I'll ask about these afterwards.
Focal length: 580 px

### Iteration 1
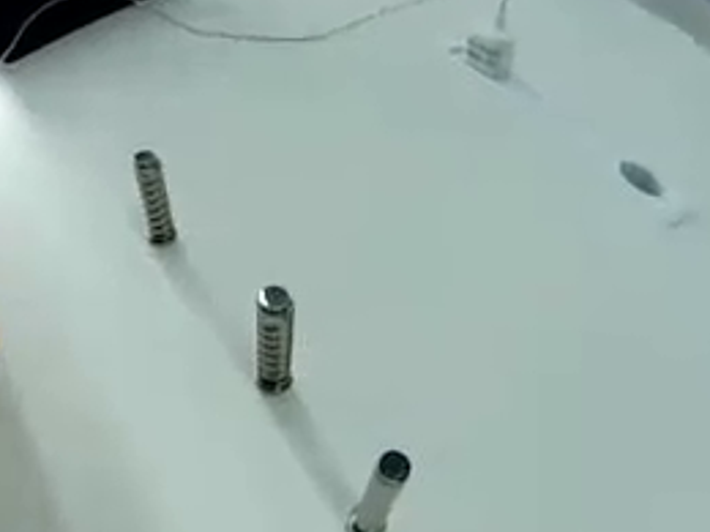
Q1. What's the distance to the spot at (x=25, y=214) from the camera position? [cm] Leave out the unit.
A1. 32.3


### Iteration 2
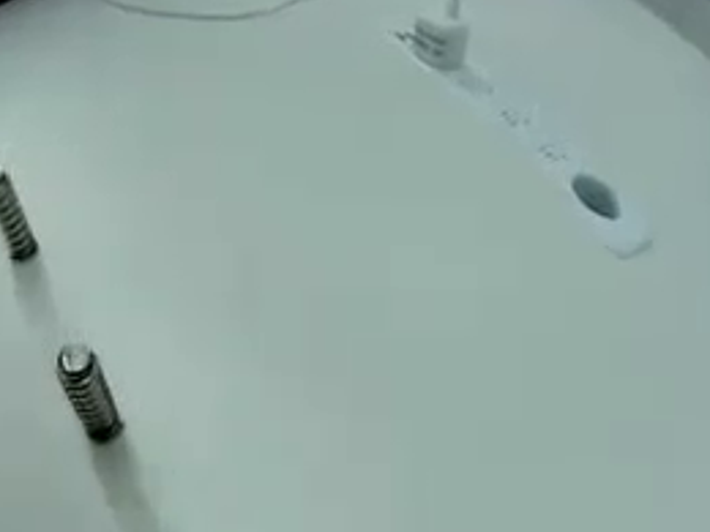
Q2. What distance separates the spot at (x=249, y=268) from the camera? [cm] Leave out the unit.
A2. 28.0

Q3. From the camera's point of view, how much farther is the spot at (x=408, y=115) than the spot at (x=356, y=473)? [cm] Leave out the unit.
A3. 17.1

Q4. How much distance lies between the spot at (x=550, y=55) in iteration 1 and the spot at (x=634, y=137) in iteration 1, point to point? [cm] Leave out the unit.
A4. 14.6

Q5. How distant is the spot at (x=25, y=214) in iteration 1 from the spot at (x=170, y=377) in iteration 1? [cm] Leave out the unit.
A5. 16.9

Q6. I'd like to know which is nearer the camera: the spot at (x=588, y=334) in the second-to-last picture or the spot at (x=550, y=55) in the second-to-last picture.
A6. spot at (x=588, y=334) in the second-to-last picture

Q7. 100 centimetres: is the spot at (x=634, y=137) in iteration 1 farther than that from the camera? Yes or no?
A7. no

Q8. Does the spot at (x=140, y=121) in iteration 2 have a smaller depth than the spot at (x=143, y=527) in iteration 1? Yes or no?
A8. no

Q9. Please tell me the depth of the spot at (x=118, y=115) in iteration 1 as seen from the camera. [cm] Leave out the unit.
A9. 40.7

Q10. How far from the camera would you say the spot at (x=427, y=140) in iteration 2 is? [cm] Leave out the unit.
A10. 37.7

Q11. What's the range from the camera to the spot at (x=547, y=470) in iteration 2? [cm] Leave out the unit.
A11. 24.1

